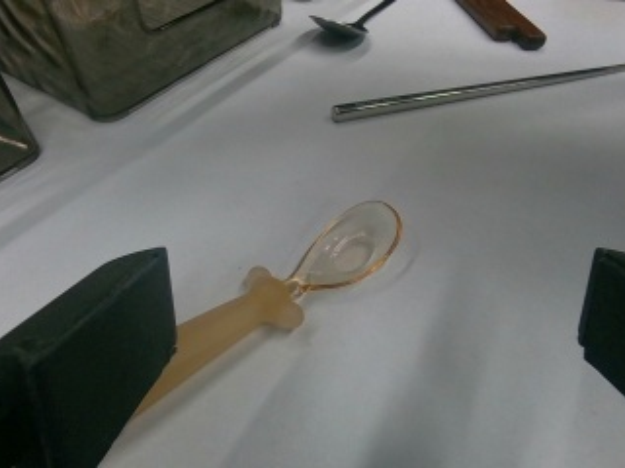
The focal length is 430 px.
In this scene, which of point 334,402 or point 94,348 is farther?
point 334,402

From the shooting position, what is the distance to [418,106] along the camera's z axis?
0.779ft

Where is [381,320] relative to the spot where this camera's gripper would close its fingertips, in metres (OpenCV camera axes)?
(0.009, 0.024, 0.040)

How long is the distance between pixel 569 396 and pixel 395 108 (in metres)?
0.162

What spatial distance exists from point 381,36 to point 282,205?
17.4 cm

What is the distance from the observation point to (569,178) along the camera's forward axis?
0.208 meters

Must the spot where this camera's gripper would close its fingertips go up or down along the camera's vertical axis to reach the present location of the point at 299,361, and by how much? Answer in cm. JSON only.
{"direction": "down", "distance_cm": 3.5}

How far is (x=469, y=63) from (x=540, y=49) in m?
0.066

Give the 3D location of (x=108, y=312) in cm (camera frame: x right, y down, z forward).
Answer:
(-3.1, 1.2, 6.5)

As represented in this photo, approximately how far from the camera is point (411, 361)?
0.469ft

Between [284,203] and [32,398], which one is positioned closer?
[32,398]

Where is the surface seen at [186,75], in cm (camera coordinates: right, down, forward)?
(-7.0, -8.9, 24.1)

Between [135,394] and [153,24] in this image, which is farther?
[153,24]

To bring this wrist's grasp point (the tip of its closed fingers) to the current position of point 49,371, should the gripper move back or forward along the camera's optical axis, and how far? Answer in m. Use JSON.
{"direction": "back", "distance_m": 0.058}

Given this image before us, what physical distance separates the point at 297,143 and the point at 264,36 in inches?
4.31

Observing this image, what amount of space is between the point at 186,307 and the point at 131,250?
3.4 cm

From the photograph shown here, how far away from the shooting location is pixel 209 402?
13.2 centimetres

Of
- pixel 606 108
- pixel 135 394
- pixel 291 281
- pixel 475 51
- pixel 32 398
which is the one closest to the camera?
pixel 32 398

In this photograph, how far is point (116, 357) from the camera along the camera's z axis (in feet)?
0.222

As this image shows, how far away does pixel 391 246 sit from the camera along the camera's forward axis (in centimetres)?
17.1

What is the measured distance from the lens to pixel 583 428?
0.132 m

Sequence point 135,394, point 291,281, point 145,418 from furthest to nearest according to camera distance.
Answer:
point 291,281 → point 145,418 → point 135,394

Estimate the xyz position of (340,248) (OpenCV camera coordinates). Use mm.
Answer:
(12, 6, 172)

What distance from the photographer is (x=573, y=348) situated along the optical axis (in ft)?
0.490

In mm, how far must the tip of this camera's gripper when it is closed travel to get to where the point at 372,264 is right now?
55

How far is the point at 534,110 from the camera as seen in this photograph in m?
0.245
